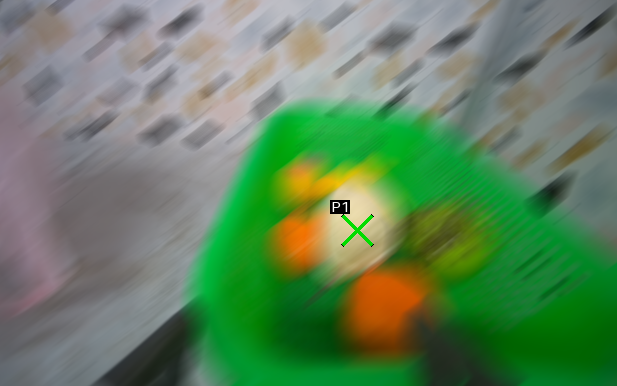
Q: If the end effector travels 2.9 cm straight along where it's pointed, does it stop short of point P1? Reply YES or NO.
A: YES
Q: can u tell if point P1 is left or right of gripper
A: Right
